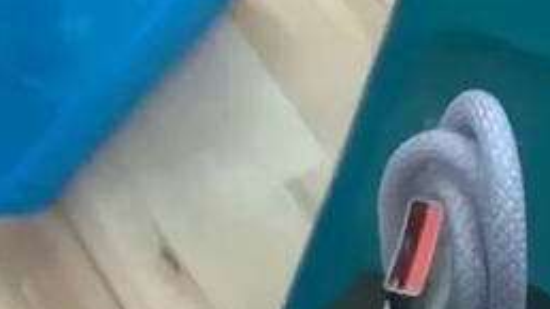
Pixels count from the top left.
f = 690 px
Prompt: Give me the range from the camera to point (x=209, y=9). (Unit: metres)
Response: 0.284 metres

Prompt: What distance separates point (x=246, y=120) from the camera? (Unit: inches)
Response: 11.3 inches

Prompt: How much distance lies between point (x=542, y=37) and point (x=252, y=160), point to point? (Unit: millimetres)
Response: 129 millimetres

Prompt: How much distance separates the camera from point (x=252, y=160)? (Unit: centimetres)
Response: 28.2 centimetres

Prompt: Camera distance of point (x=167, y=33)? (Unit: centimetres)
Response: 25.4 centimetres

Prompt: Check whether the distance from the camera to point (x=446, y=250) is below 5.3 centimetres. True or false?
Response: false

